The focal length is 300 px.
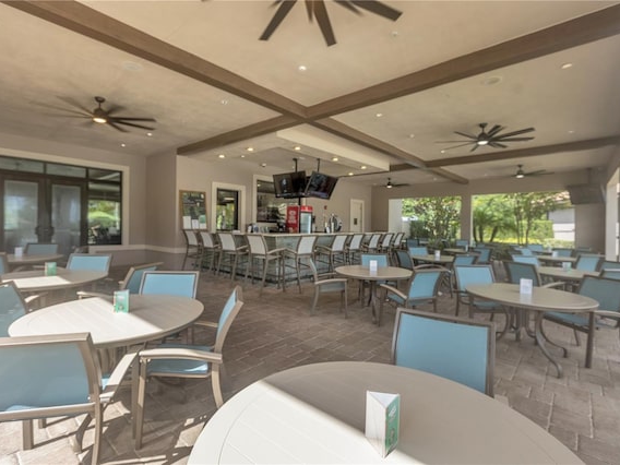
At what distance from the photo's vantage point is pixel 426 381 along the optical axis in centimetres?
119

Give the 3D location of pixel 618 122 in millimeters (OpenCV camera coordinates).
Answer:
(5565, -1982, 5342)

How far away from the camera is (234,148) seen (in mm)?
6956

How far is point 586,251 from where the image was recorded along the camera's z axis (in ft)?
22.0

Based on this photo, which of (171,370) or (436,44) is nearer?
(171,370)

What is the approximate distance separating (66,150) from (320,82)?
6.80 meters

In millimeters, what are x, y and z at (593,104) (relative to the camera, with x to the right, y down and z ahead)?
(4379, -1985, 4576)

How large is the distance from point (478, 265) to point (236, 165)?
7263 millimetres

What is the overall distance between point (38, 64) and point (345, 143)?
5.39 m

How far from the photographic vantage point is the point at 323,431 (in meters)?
0.90

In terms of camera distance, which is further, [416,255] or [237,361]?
[416,255]

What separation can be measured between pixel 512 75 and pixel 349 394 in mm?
4516

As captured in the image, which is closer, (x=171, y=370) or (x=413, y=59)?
(x=171, y=370)

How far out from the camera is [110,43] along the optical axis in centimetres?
305

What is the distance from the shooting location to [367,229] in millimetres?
13812

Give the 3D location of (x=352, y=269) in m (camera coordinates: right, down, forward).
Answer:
(0.63, 0.54, 4.41)

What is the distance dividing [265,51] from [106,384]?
3.48 m

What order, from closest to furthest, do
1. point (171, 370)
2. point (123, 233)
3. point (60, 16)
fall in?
1. point (171, 370)
2. point (60, 16)
3. point (123, 233)

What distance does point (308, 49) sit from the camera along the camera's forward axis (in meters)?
3.34

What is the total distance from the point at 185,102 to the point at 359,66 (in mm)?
2843

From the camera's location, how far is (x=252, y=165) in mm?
9304

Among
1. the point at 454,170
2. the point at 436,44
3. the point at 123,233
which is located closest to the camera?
the point at 436,44

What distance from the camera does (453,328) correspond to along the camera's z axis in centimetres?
144
